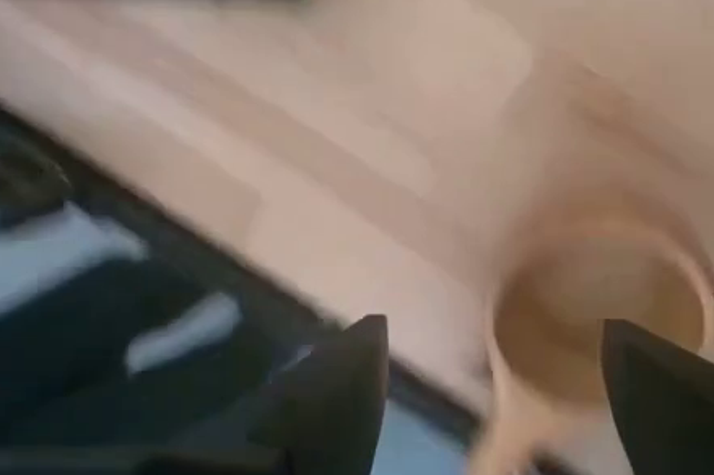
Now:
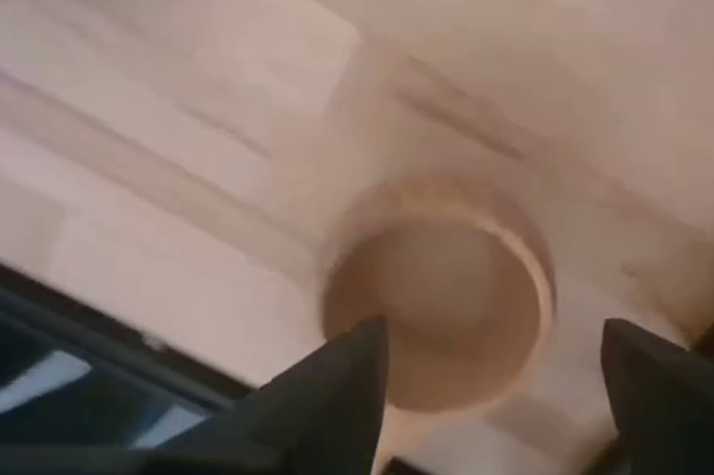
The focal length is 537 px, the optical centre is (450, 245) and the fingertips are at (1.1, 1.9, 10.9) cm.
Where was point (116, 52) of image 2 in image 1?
[319, 65]
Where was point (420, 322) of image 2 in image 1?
[580, 331]
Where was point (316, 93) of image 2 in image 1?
[490, 104]
